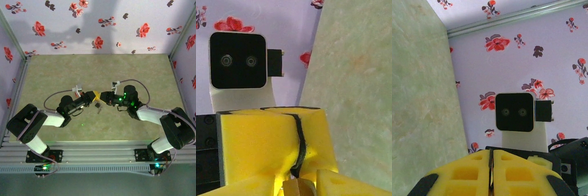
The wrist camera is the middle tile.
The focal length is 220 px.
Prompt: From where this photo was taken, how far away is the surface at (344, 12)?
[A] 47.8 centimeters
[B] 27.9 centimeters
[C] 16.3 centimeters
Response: A

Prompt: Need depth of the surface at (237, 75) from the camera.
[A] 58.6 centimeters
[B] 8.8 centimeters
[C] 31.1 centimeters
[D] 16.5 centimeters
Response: D

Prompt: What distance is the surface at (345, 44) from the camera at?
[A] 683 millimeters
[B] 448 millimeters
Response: B

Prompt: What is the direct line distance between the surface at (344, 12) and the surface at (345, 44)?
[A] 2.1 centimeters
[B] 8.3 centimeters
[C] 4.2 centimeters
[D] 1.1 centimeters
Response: B

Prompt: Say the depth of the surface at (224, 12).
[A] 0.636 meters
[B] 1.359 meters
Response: A

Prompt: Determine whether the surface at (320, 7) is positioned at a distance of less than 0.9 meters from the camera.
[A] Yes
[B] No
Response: A

